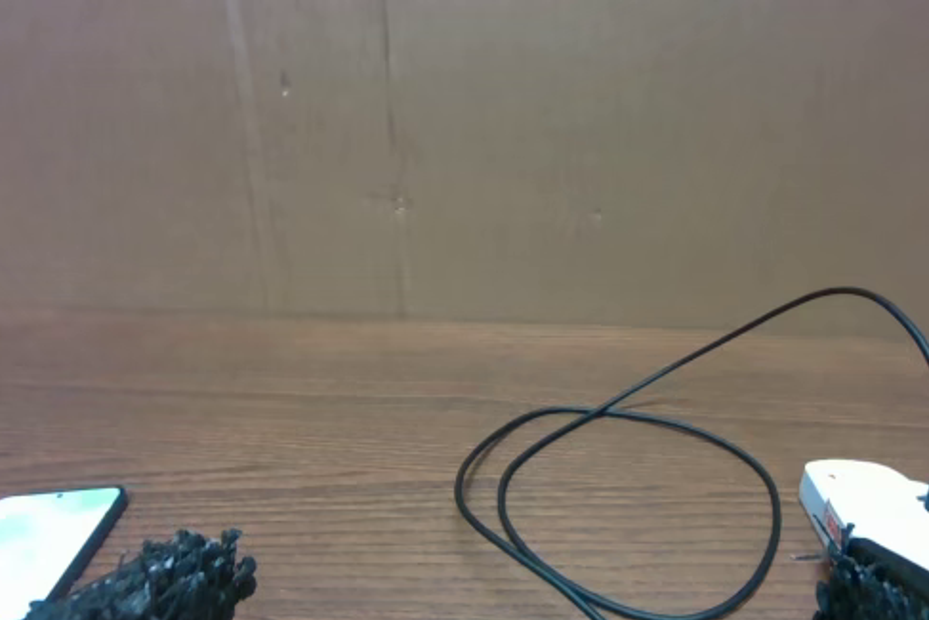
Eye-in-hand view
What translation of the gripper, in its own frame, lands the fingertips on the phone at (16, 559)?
Left by 0.275 metres, then down by 0.169 metres, then forward by 0.173 metres

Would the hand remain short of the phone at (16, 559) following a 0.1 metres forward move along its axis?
Yes

